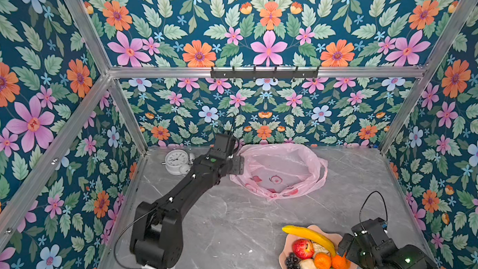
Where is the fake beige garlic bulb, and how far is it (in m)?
(308, 264), 0.817 m
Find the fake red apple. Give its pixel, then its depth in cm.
(304, 248), 84.1 cm
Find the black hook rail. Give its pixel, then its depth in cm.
(233, 74), 93.7 cm
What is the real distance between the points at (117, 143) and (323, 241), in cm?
91.1
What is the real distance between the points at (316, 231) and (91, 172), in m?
0.826
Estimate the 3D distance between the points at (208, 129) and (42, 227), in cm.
71.2
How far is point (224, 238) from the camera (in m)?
0.942
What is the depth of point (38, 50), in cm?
66.7
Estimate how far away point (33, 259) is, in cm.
66.1
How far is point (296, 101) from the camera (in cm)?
108.0
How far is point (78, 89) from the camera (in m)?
0.823
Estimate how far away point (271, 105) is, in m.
1.090
